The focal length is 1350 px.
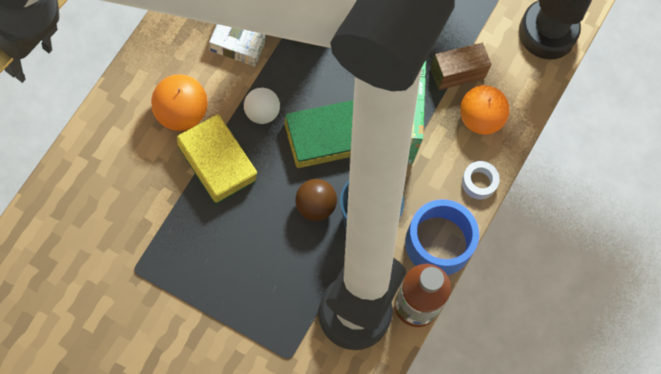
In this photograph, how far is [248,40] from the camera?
1908 millimetres

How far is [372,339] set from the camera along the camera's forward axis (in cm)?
176.4

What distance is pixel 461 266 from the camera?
6.017 feet

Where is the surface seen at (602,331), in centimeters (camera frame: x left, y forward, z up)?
(-56.5, 281.3, -30.1)

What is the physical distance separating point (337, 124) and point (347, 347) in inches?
12.31

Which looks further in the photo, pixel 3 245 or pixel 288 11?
pixel 3 245

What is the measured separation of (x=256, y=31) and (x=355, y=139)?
17.3cm

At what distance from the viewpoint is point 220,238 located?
5.998ft

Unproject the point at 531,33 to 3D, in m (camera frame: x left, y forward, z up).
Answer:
(-0.290, 1.947, 0.221)

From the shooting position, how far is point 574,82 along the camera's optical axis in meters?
3.01

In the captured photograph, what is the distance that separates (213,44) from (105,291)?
0.38 meters

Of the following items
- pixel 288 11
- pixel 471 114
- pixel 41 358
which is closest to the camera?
pixel 288 11

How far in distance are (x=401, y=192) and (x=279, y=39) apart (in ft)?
2.08

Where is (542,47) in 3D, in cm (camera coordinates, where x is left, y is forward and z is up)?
(-30.5, 194.4, 20.0)

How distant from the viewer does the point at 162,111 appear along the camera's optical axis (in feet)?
5.99

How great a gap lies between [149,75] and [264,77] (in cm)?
16.2

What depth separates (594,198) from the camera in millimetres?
2917

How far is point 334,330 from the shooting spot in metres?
1.76

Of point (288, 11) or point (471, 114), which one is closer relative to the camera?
point (288, 11)

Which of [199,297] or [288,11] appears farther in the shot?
[199,297]

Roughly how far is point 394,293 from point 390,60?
666 millimetres

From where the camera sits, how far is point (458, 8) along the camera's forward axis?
6.518 ft

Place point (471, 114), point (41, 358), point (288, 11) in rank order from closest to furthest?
point (288, 11)
point (41, 358)
point (471, 114)
